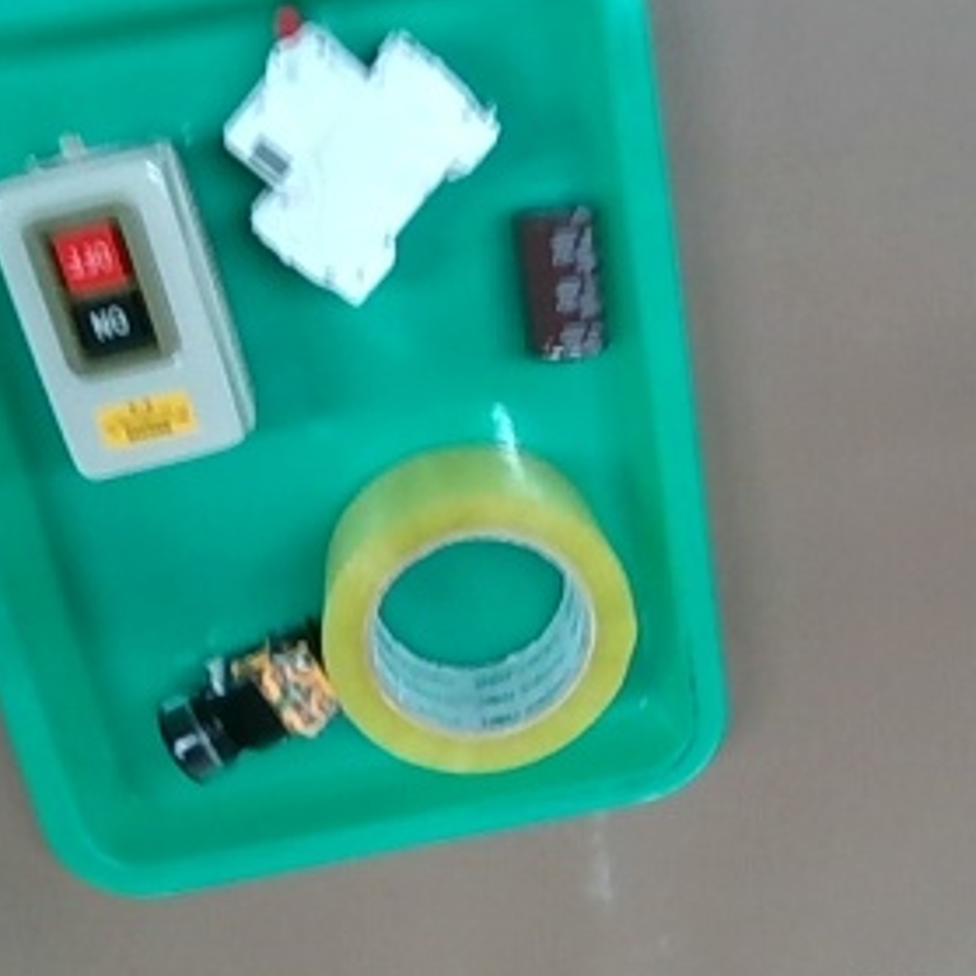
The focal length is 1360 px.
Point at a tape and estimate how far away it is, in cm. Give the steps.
Location: (449, 715)
Opposite edges: (479, 449), (479, 771)
Apparent span = 771 - 449 = 322 px
Real span ≈ 11.8 cm
Depth = focal length × real span / apparent span = 1360 × 11.8 / 322 = 49.8 cm
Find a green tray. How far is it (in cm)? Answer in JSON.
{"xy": [106, 589], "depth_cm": 50.8}
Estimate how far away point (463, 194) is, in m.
0.47
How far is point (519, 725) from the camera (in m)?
0.50
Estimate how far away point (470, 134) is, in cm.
43.1
